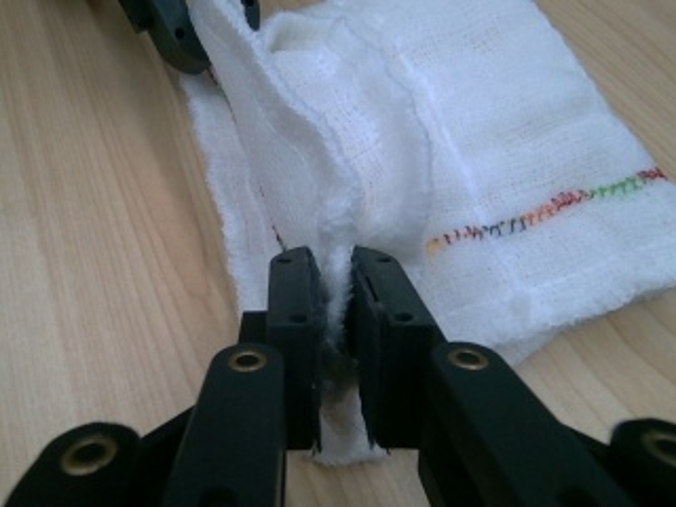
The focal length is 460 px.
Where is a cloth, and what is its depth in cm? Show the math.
Position in the image: (501, 136)
Endpoints: (210, 182), (672, 182)
Size in pixels = 672 - 210 = 462 px
Real size ≈ 13.1 cm
Distance = focal length · real size / size in pixels = 460 · 13.1 / 462 = 13.0 cm
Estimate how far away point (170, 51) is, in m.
0.129
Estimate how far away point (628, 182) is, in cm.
12.6
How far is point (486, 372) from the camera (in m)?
0.064
